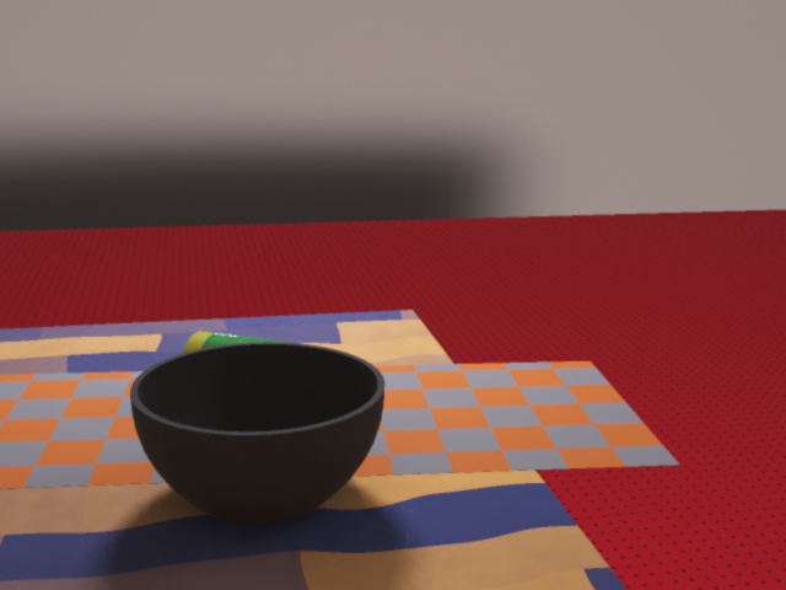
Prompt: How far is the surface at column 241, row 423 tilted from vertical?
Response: 34°

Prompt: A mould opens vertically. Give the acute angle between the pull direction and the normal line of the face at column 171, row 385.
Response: 82°

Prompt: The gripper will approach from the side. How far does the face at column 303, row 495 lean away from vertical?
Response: 32°

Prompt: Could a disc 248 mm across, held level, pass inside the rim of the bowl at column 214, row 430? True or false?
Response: false

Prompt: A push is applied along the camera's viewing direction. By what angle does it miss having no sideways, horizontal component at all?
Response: 74°

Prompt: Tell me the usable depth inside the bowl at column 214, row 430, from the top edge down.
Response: 79 mm

